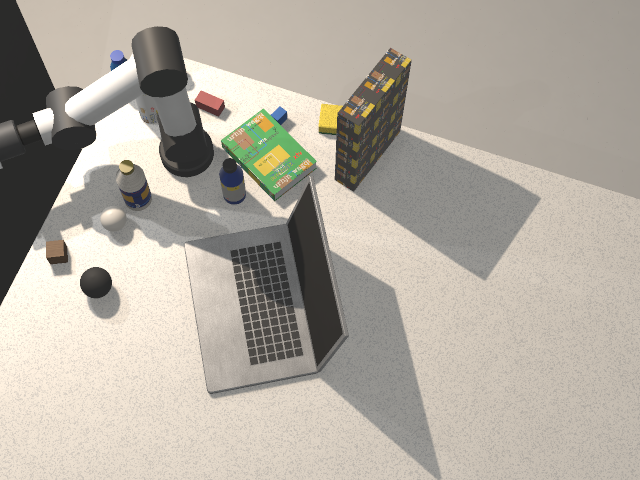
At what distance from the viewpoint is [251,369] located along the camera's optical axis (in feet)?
6.633

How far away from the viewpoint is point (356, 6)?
3.390m

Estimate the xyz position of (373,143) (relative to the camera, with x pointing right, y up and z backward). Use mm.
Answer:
(116, 208, -2113)

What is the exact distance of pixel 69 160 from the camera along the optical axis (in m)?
3.025

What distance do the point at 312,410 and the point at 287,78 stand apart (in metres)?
1.552

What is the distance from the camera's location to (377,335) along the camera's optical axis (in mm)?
2066

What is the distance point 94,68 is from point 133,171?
4.409 feet

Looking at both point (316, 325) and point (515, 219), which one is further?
point (515, 219)

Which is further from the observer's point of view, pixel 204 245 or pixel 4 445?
pixel 204 245

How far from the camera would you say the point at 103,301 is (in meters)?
2.093

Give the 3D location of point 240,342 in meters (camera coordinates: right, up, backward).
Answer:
(-0.166, -0.214, -2.045)

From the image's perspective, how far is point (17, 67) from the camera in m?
2.521

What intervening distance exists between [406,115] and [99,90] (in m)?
1.454

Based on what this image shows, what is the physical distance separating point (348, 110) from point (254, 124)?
1.146 feet

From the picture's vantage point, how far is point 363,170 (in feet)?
7.117

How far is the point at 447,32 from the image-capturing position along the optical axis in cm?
334.8
